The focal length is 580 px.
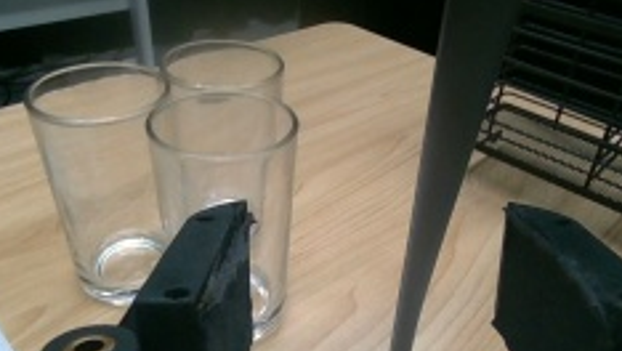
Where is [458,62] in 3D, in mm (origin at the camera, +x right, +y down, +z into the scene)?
(23, -18, 92)

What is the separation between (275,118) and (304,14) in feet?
4.350

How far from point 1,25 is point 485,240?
5.684 feet

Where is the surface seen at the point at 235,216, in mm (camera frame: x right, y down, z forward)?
(-12, 7, 94)

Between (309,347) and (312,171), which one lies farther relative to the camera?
(312,171)

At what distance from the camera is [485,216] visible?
1.259 feet

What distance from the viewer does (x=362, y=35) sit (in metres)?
0.667

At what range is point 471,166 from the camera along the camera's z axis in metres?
0.437

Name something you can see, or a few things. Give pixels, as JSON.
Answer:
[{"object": "hanging fork", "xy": [439, 176]}]

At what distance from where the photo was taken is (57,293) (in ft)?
1.000

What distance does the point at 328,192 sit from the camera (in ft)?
1.307

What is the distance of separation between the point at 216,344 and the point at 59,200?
223 millimetres

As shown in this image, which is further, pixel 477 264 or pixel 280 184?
pixel 477 264

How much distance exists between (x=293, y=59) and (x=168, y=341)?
543mm

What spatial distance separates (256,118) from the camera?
0.270 meters

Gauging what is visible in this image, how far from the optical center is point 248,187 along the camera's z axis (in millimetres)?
230

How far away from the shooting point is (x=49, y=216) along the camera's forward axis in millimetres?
360

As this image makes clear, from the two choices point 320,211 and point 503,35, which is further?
point 320,211
